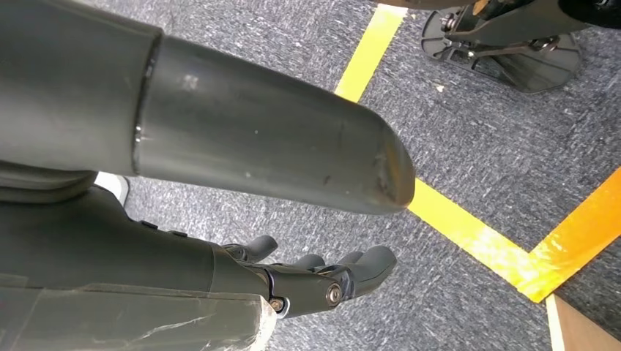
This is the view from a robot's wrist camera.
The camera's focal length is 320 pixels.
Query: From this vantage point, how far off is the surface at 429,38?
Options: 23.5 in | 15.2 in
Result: 23.5 in
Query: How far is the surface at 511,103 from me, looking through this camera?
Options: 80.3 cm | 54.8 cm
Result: 54.8 cm
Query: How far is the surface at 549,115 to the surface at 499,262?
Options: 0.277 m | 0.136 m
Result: 0.277 m
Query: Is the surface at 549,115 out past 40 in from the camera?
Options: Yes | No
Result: No
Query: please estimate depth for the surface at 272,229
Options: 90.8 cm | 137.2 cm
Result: 90.8 cm
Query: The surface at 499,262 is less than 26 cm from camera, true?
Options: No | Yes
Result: No
